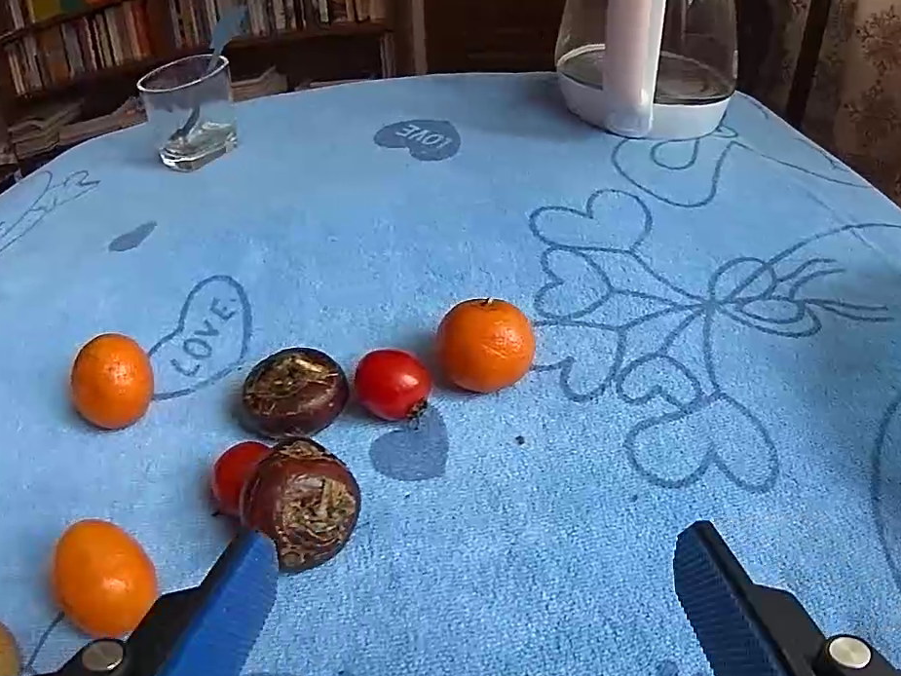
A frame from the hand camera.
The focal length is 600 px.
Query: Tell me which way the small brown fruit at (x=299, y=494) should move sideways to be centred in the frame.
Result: Right
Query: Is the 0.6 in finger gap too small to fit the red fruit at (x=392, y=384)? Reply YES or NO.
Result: YES
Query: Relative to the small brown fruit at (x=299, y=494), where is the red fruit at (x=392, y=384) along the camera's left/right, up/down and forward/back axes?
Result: 0.9 in right, 1.3 in up, 1.8 in forward
